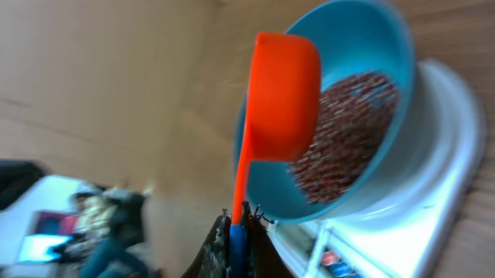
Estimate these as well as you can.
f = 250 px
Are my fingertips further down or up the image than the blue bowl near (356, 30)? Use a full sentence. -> The fingertips are further down in the image.
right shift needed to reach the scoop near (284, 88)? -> yes
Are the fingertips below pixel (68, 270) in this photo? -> No.
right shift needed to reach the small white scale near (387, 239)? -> yes
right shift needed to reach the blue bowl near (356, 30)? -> yes
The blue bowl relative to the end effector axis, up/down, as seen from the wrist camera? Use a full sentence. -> In the wrist camera image, the vertical offset of the blue bowl from the gripper's pointing line is 6.7 centimeters up.
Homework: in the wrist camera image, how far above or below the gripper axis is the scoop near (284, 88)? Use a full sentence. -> Viewed through the wrist-mounted camera, the scoop near (284, 88) is displaced vertically from the gripper's boresight by 4.8 centimeters up.
